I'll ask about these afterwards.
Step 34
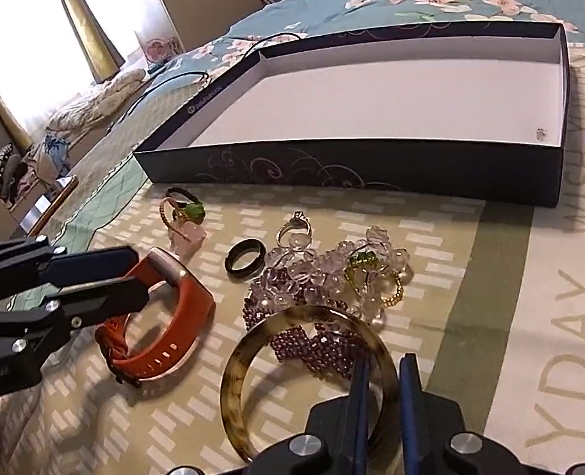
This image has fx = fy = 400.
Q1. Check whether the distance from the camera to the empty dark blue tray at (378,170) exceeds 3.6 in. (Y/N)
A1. Y

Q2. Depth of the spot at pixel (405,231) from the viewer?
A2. About 7 in from the camera.

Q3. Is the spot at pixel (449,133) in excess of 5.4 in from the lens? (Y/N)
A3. Y

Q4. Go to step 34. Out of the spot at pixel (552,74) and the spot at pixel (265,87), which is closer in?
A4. The spot at pixel (552,74), I think.

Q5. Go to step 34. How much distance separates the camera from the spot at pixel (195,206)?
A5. It's roughly 10 in from the lens.

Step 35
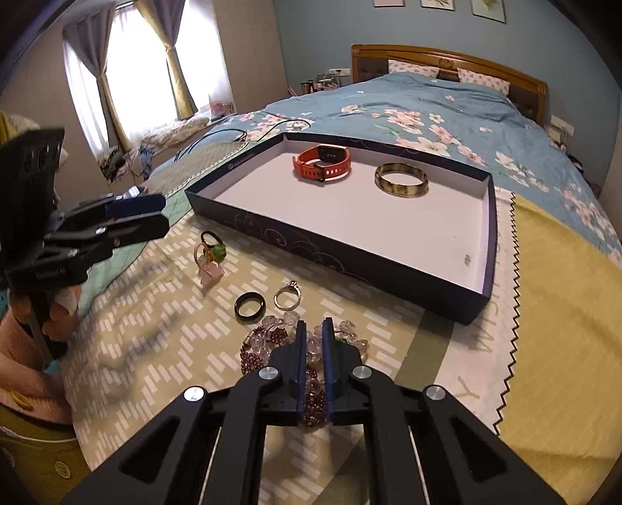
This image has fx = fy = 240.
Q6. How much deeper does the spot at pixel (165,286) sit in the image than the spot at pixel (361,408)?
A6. The spot at pixel (165,286) sits 5 in further back.

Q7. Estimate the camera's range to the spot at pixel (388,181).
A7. Maybe 10 in.

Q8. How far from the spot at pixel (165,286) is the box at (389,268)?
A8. 7 in

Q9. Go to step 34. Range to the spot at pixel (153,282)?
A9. The depth is 8 in.

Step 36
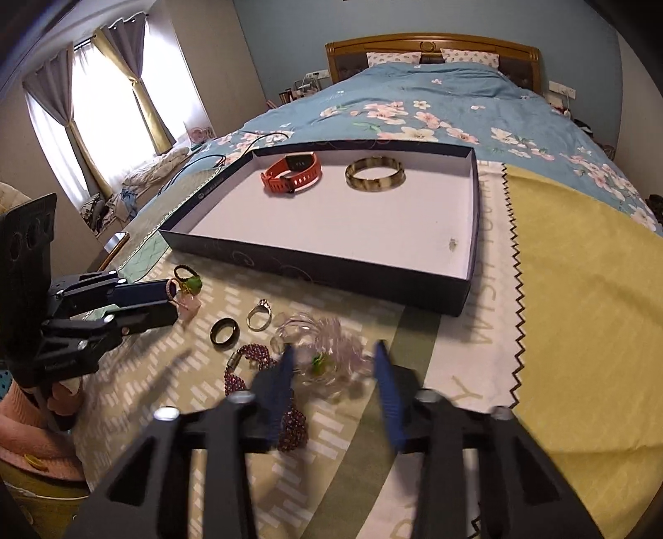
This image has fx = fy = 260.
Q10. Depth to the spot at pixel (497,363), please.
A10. Approximately 4 in.

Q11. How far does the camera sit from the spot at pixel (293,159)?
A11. About 11 in from the camera.

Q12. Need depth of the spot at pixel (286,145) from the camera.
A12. Close to 12 in.

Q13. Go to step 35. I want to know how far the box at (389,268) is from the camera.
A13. Roughly 5 in from the viewpoint.

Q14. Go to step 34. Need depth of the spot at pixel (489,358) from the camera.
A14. 4 in from the camera.

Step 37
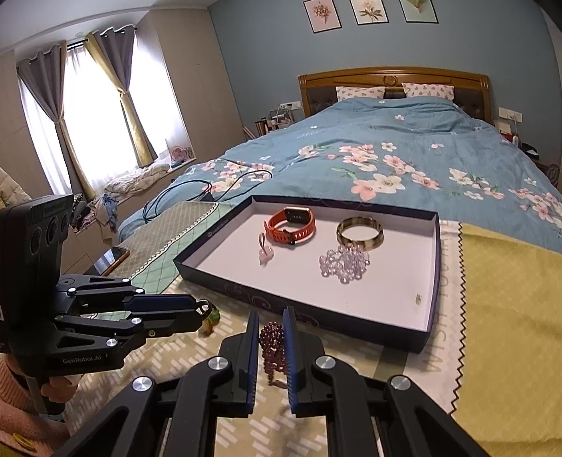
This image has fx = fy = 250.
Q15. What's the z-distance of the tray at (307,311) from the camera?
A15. That's 8 in.

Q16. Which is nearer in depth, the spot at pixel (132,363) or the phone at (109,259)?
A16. The closer one is the spot at pixel (132,363).

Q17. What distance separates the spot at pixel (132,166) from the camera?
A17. It's roughly 88 in from the lens.

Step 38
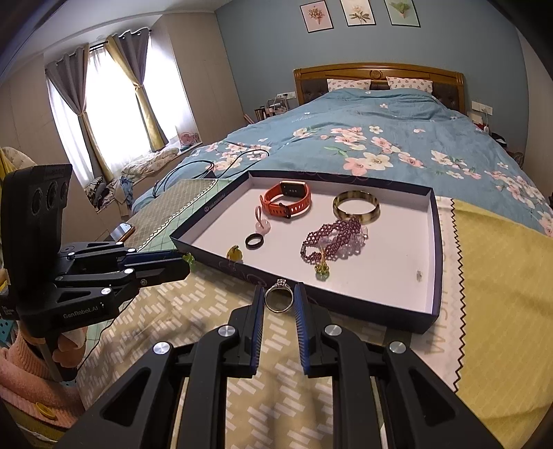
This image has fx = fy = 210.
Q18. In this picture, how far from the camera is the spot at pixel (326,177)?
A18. Depth: 12 in.

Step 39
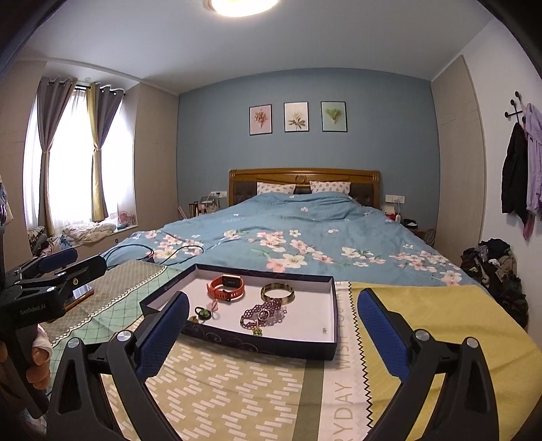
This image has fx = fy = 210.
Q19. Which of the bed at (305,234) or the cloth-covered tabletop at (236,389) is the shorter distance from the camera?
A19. The cloth-covered tabletop is closer.

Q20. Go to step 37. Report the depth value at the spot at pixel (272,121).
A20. Close to 98 in.

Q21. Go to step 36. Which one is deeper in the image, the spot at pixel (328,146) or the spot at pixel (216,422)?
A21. The farther one is the spot at pixel (328,146).

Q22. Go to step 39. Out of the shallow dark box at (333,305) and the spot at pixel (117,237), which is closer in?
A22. The shallow dark box at (333,305) is closer to the camera.

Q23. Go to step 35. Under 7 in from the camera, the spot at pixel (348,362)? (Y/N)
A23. Y

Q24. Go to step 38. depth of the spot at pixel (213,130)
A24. Around 91 in.

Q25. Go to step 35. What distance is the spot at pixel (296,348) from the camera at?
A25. The camera is 4 in from the spot at pixel (296,348).

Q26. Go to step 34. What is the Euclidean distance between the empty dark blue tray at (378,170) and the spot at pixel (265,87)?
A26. Roughly 9 in.

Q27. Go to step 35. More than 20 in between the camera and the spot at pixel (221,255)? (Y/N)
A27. N

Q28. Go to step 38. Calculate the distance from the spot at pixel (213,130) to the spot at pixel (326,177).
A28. It comes to 100 in.

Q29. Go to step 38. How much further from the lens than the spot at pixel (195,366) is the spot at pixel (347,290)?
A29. 5 in, approximately.

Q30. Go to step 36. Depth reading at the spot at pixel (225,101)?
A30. That's 74 in.

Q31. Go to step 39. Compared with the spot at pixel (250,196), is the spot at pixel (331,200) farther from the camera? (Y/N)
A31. N

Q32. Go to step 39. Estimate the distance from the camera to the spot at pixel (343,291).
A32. 15 in.

